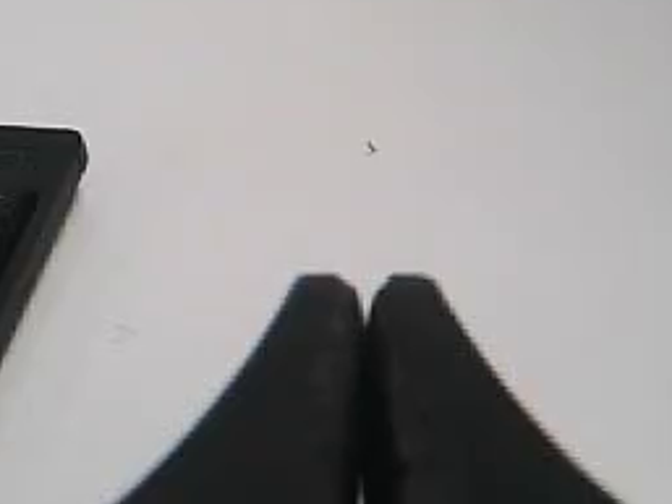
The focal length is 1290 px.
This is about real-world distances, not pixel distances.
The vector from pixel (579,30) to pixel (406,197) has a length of 12.3 centimetres.
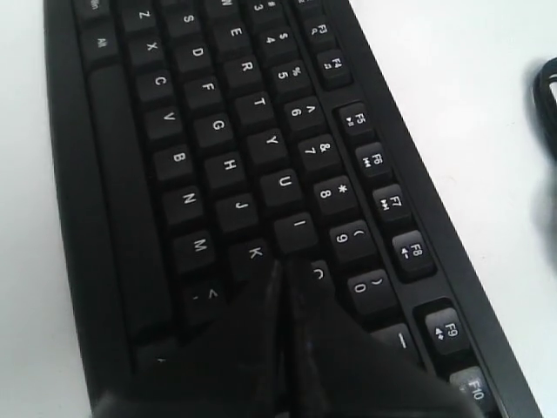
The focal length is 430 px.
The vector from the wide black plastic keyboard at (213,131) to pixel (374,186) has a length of 6.9 centimetres.
